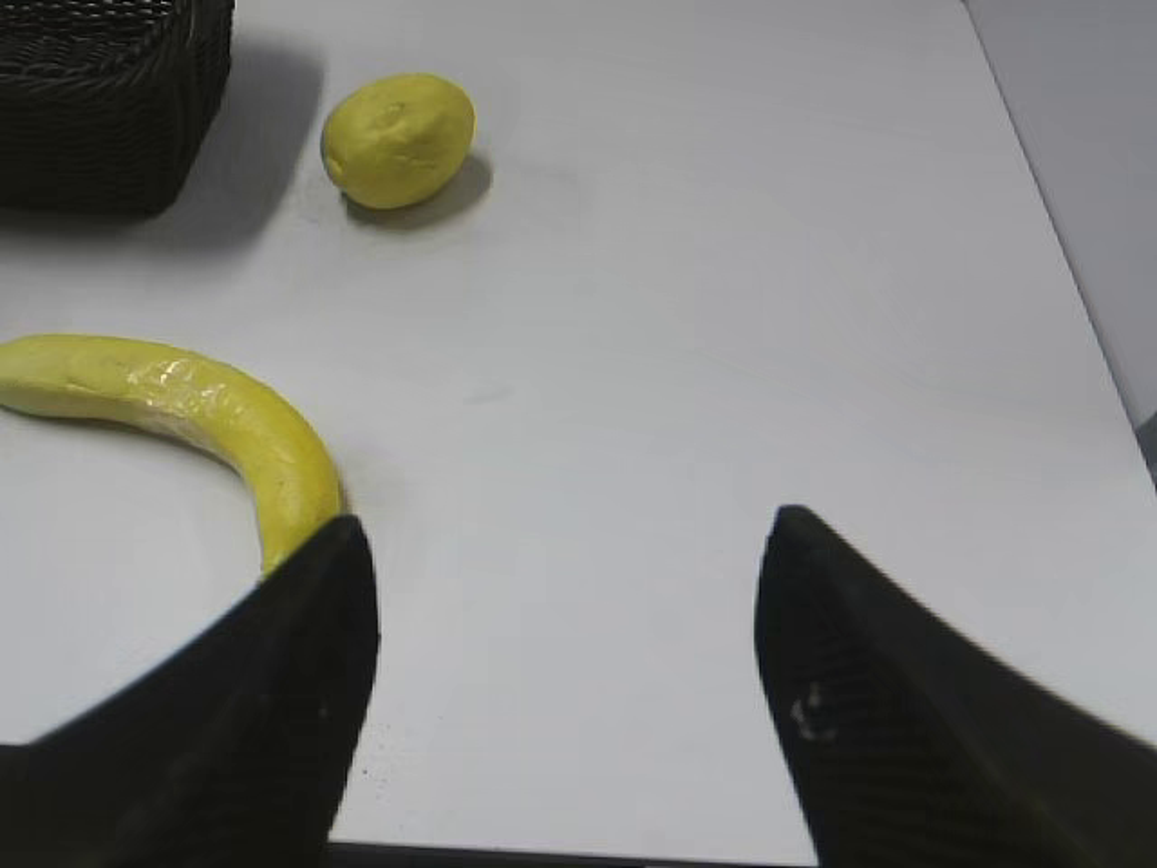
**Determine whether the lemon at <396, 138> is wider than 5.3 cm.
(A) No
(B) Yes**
B

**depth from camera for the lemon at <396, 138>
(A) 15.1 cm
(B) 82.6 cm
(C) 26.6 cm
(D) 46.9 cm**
D

